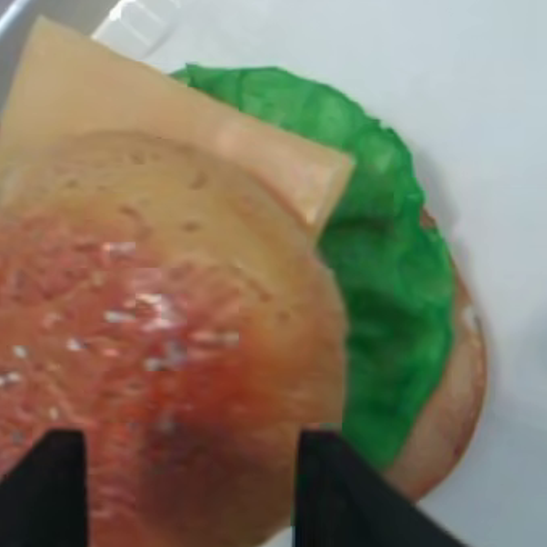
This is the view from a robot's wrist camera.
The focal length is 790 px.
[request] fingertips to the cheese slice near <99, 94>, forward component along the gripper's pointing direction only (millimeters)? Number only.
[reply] 76
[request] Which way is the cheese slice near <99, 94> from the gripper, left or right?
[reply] left
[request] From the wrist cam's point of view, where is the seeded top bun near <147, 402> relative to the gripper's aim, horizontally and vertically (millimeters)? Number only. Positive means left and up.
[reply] [7, 9]
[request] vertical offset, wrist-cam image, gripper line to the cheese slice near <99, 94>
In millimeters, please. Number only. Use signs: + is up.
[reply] 51
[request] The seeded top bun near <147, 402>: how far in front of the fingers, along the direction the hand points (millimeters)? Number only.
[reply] 9
